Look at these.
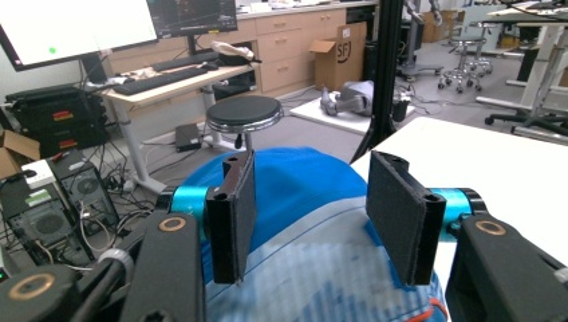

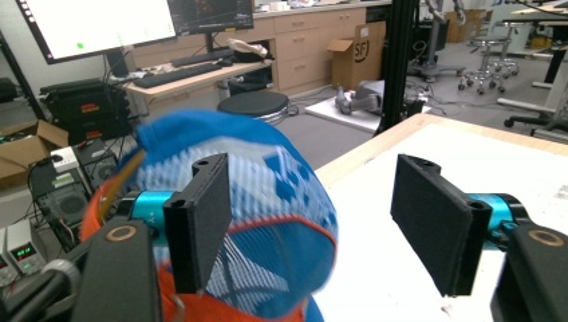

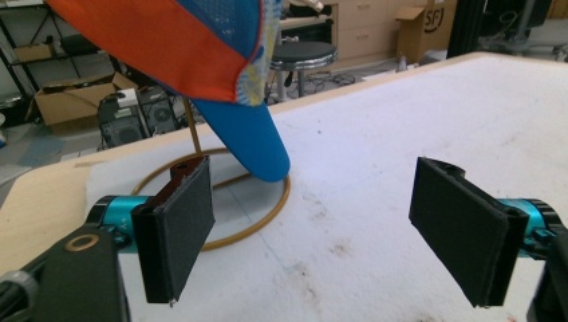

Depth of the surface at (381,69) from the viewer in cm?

Roughly 284cm

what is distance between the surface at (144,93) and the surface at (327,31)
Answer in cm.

Roughly 183cm

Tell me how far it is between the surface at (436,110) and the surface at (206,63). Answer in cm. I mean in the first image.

Roughly 198cm

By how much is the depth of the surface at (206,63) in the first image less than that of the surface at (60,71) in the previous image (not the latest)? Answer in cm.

69cm

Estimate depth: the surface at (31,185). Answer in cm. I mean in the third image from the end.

Roughly 115cm

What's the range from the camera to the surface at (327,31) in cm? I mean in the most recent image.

Roughly 274cm

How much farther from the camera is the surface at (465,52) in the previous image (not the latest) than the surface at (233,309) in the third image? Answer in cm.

389cm

